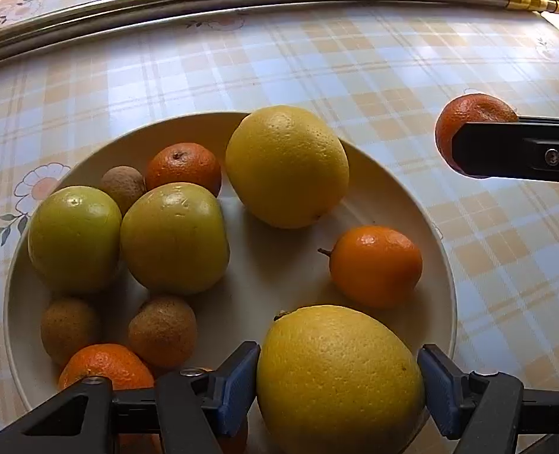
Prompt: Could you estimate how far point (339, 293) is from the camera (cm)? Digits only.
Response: 20.1

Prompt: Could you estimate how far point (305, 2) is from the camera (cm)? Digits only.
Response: 37.3

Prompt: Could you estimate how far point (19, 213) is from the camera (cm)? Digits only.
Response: 22.2

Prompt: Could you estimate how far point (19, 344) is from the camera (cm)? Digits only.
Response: 15.5

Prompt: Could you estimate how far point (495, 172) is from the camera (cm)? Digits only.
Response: 13.7

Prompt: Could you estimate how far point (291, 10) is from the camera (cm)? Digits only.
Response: 36.9

